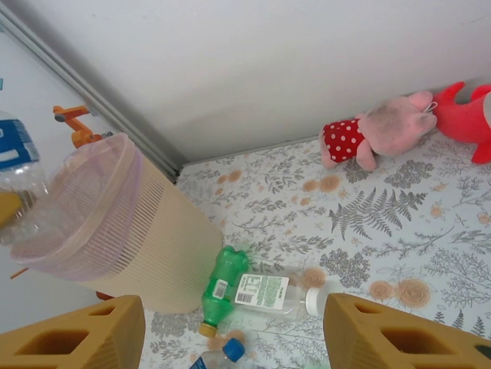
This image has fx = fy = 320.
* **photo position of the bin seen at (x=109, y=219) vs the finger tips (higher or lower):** Higher
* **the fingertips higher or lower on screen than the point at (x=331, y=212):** Lower
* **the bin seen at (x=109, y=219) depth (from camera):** 45.8 centimetres
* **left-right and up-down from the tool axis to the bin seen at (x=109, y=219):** Left by 17.6 centimetres / down by 16.3 centimetres
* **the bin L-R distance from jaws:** Left by 17.6 centimetres
